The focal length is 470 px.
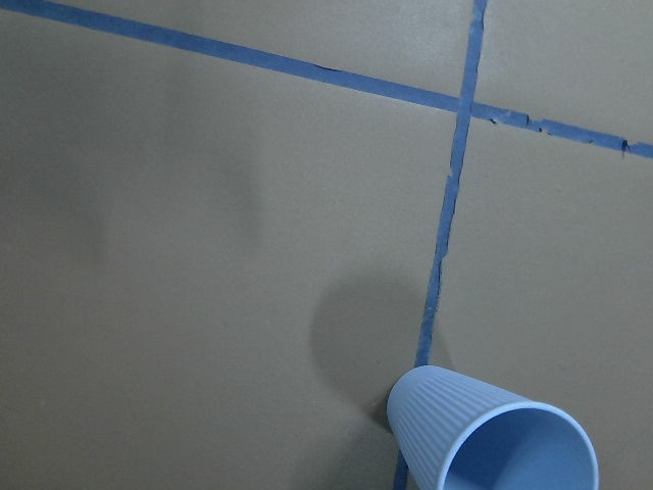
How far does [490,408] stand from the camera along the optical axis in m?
0.221

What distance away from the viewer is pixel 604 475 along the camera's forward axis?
0.355 m

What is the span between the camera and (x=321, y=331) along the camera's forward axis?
309 millimetres

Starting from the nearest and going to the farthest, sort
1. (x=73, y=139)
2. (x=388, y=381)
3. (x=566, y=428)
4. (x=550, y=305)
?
1. (x=566, y=428)
2. (x=73, y=139)
3. (x=388, y=381)
4. (x=550, y=305)

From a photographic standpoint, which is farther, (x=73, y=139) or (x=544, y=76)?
(x=544, y=76)

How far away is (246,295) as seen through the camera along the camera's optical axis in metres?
0.299

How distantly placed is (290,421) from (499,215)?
0.198m

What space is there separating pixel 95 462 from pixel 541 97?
376 mm

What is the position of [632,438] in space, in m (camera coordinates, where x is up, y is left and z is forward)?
(-0.145, -0.231, 0.358)

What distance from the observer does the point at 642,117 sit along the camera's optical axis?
0.347 metres

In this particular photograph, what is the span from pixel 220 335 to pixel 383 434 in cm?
12.8

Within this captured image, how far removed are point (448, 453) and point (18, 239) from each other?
0.851ft

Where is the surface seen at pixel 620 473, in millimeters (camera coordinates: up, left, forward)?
(-171, -223, 357)

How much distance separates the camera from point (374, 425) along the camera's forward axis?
31.9 cm

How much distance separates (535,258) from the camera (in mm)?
336

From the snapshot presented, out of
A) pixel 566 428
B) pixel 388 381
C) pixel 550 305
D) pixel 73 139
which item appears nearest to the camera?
pixel 566 428

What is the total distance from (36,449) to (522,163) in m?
0.360

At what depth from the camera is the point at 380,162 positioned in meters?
0.312

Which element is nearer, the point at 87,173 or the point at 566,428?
the point at 566,428

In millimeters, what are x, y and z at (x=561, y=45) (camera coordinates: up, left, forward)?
(142, -165, 333)

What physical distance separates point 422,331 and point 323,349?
0.226 ft

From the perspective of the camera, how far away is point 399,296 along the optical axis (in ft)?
1.044

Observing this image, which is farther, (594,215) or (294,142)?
(594,215)
